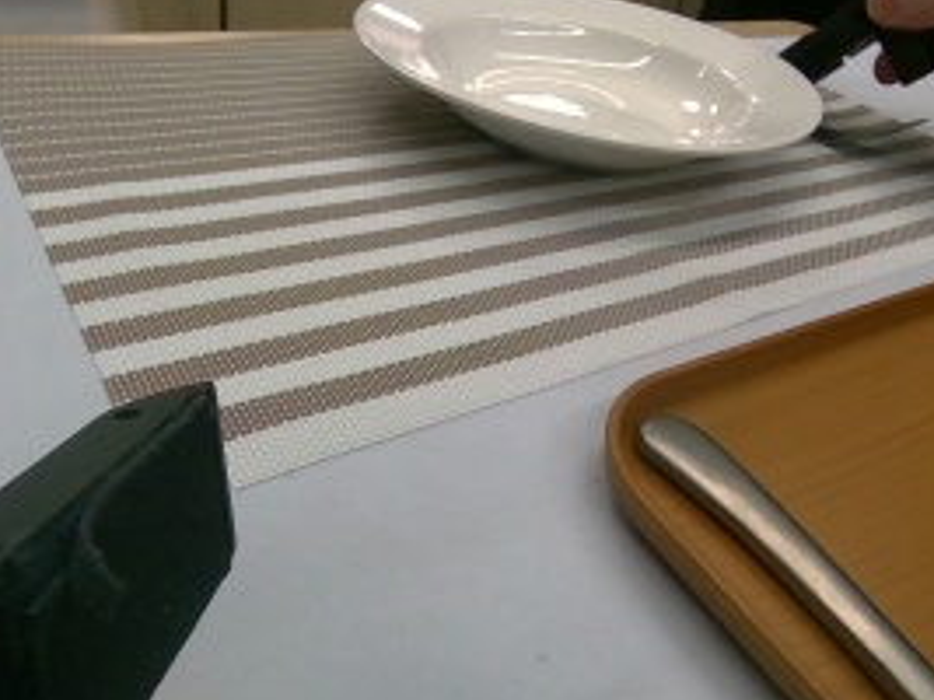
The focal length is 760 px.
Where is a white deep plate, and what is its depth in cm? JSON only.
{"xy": [592, 78], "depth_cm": 39.9}
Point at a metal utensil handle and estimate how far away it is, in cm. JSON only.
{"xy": [680, 449], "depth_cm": 18.8}
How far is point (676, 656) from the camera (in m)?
0.156
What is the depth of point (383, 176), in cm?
29.5
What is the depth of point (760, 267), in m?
0.288
